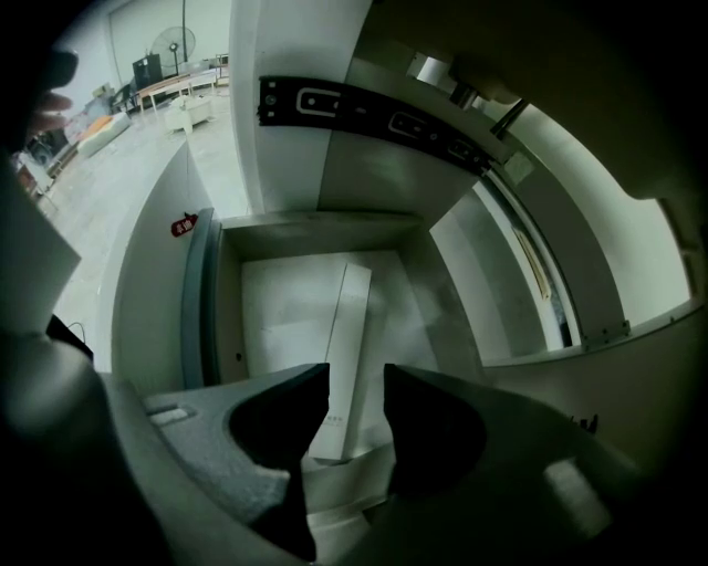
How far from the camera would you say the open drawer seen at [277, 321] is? 154 mm
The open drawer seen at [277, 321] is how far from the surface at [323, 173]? 140 mm
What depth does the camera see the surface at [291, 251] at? 175 mm
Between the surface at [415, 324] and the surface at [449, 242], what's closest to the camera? the surface at [415, 324]
